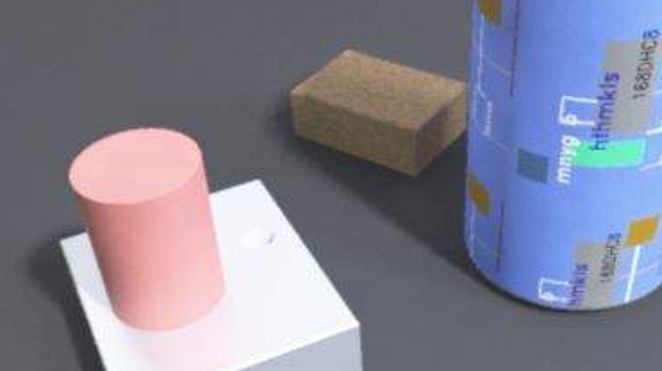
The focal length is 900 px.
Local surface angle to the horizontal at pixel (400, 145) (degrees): 90
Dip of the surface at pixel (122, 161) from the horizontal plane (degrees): 0
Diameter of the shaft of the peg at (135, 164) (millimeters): 32
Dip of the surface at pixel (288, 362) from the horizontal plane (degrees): 90
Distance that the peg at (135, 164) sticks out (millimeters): 43
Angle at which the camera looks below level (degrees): 36
